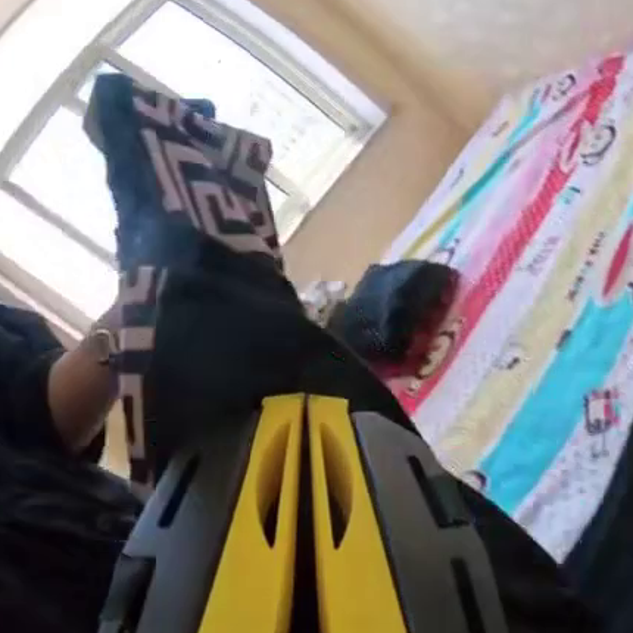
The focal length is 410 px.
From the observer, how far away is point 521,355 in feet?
1.99

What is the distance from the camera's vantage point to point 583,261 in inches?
24.37

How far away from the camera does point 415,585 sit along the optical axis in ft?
0.20

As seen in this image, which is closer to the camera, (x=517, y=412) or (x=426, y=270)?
(x=517, y=412)

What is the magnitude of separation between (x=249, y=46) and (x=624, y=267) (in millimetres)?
1820

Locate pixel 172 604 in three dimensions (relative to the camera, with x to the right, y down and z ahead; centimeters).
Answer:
(-2.4, 4.7, 5.5)

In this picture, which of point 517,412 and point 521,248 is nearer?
point 517,412

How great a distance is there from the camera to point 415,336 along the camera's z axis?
840 mm

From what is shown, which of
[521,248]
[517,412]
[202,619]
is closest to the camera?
[202,619]

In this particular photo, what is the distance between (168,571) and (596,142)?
3.496 feet

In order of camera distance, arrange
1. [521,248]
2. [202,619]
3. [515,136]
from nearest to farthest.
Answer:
[202,619], [521,248], [515,136]

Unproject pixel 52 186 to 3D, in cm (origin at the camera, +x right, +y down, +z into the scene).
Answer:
(-110.8, -61.5, 155.3)

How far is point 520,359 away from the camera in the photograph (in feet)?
1.98

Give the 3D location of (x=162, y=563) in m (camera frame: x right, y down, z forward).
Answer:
(-0.029, 0.044, 0.063)

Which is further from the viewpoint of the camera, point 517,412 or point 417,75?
point 417,75

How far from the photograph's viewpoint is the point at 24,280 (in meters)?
1.50

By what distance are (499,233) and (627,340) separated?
471 mm

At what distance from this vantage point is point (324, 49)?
162.0 centimetres

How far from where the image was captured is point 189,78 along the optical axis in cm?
168.3

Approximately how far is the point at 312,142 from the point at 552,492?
5.849 ft

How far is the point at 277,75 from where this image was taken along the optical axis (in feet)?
5.85

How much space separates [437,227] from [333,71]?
0.96 metres

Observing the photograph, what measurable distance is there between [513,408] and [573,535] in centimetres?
22.1
